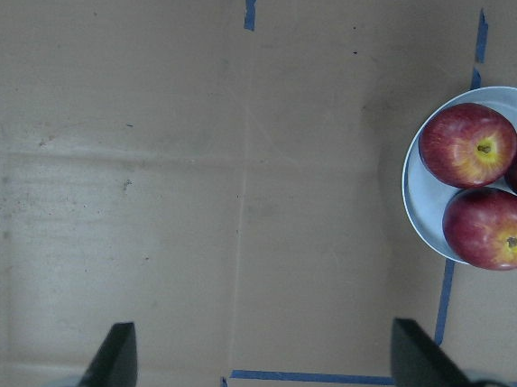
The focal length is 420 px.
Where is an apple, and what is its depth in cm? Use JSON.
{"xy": [467, 142], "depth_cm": 36.8}
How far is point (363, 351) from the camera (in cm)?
46.9
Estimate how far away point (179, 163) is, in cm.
43.4
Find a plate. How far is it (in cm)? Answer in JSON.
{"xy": [428, 197], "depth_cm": 44.1}
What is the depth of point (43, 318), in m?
0.453
